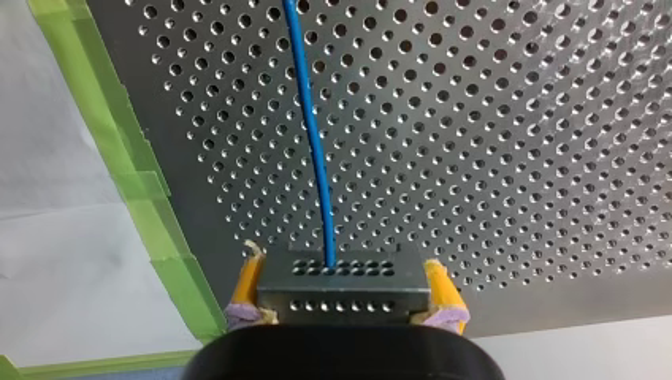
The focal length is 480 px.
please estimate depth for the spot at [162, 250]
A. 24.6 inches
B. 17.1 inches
B. 17.1 inches
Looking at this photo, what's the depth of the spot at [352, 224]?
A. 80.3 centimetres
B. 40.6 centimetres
B. 40.6 centimetres
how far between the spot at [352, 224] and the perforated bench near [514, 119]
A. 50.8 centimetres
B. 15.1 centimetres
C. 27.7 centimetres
B. 15.1 centimetres
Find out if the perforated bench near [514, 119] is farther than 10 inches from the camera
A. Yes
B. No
A. Yes
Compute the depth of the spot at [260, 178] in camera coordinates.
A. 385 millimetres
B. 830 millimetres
A. 385 millimetres
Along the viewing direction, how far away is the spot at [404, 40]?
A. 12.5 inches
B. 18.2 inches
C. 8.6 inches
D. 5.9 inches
A. 12.5 inches
